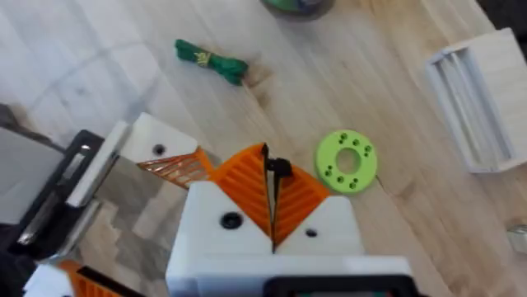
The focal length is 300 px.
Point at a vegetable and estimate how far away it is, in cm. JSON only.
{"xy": [209, 60], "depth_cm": 41.3}
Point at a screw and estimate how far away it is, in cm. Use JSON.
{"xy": [278, 168], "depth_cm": 18.1}
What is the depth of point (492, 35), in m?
0.435
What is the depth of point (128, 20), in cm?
42.7
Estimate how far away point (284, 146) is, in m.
0.432
